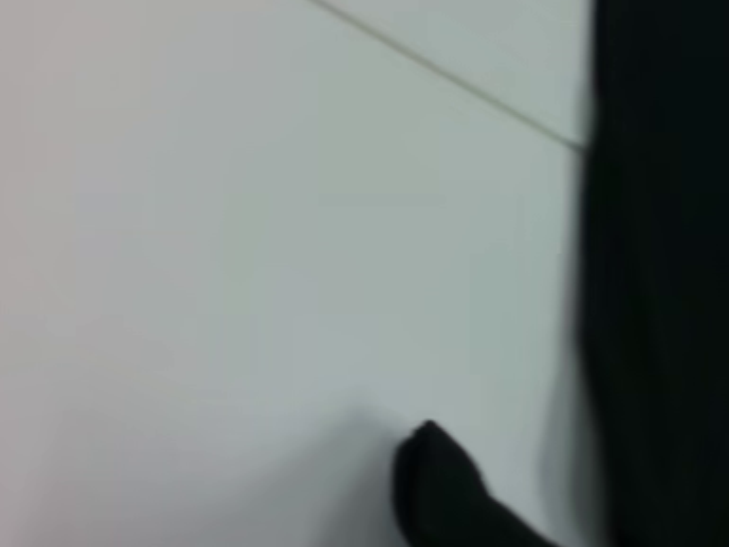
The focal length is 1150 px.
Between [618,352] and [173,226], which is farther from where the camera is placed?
[618,352]

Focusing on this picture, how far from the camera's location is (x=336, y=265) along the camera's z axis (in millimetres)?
307

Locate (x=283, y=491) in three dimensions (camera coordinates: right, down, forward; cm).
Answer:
(-1.8, 4.9, 26.2)

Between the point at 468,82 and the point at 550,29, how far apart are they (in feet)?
0.202

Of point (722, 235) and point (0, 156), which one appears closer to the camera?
point (0, 156)

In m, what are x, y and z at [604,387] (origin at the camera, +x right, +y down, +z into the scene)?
(0.071, 0.034, 0.337)

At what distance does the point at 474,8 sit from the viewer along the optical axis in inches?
15.91

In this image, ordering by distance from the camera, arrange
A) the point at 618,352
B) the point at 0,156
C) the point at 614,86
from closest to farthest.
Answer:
the point at 0,156 < the point at 618,352 < the point at 614,86

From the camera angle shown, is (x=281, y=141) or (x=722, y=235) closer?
(x=281, y=141)

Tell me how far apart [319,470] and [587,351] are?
10.9 centimetres

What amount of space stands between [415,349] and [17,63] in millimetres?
122

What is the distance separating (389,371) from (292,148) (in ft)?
0.230

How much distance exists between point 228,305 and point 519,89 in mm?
158

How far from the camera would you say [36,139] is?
0.913 feet

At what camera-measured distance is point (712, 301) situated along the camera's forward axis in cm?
38.2

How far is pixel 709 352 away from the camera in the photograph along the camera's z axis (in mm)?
366

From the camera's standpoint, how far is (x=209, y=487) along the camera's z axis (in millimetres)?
253

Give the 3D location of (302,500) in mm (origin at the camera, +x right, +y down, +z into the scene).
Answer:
(-14, 52, 263)

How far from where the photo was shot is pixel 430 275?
324 mm

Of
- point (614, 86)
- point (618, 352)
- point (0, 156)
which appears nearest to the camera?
point (0, 156)

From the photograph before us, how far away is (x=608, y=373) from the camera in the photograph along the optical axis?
0.341 m

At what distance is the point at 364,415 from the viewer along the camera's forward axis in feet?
0.937

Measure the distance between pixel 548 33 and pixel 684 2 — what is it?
92 mm
